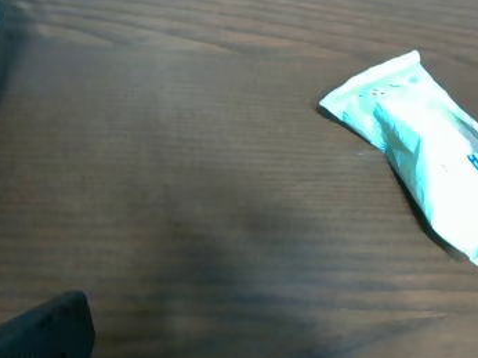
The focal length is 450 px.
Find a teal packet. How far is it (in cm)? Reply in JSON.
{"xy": [467, 180], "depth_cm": 22.9}
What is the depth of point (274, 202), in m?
0.23
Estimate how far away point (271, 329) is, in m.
0.20
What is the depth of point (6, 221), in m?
0.20
